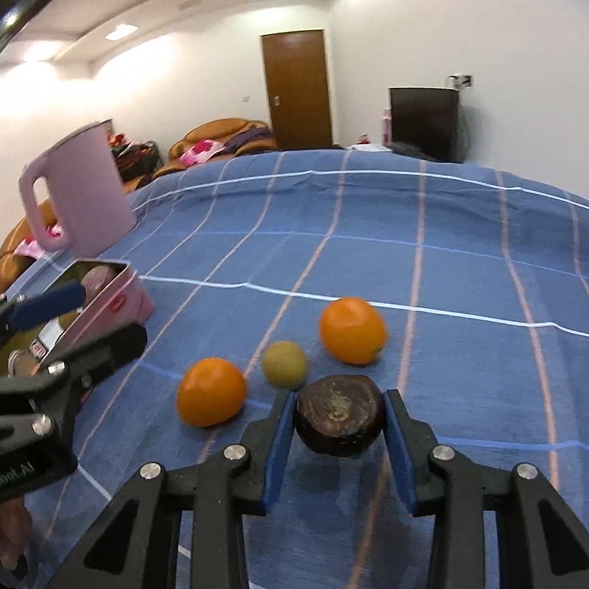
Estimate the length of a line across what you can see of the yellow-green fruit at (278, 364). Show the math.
Physical span ≈ 2.5 cm
Edges: (261, 364), (307, 364)
Apparent span = 307 − 261 = 46 px
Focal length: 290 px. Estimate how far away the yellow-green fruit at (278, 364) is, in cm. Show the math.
Depth = focal length × physical span / apparent span = 290 × 2.5 / 46 = 15.8 cm
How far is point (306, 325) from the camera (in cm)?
19.2
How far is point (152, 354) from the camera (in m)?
0.180
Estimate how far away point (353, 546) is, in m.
0.095
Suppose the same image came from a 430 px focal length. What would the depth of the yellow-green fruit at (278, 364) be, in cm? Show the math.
Depth = focal length × physical span / apparent span = 430 × 2.5 / 46 = 23.4 cm
